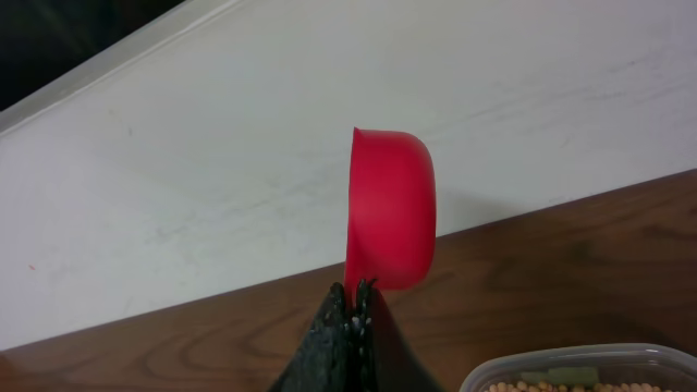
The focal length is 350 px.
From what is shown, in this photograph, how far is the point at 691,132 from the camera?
1.246 feet

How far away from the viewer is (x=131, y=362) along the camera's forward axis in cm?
56.0

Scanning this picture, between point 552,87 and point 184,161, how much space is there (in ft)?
1.431

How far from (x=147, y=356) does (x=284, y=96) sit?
47.0cm

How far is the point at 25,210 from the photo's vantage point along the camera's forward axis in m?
0.521

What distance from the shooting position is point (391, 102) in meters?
0.388

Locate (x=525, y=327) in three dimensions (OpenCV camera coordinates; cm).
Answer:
(17.8, 13.1, 34.5)

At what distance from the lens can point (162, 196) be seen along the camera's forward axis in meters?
0.485

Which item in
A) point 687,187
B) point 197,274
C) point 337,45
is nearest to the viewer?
point 337,45

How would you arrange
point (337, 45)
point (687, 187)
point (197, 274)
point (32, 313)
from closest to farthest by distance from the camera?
point (337, 45) → point (687, 187) → point (197, 274) → point (32, 313)

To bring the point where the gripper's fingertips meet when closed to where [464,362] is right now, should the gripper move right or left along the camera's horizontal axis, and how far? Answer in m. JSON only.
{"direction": "right", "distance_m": 0.117}

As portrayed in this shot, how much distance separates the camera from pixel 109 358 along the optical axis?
59.2 centimetres

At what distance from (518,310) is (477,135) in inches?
7.61

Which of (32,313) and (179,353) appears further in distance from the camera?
(32,313)

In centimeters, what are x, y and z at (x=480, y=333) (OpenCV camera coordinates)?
(13.9, 14.3, 35.9)

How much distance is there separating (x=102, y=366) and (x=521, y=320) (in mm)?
646

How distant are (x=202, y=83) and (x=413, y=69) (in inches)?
9.11

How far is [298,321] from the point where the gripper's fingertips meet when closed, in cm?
41.1

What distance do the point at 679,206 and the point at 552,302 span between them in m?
0.179

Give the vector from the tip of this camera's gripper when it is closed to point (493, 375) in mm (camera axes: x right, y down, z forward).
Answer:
(110, 99, 164)

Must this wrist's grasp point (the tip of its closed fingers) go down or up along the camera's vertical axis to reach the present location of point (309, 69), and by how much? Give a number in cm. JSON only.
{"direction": "up", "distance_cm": 16.7}

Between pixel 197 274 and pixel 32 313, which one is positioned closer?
pixel 197 274

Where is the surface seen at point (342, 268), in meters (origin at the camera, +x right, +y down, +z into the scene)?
(-0.004, 0.110, 0.523)

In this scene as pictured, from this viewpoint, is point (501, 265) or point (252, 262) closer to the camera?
point (501, 265)

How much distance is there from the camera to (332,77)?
14.86 inches

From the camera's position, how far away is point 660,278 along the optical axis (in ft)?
1.075

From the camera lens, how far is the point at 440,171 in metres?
0.433
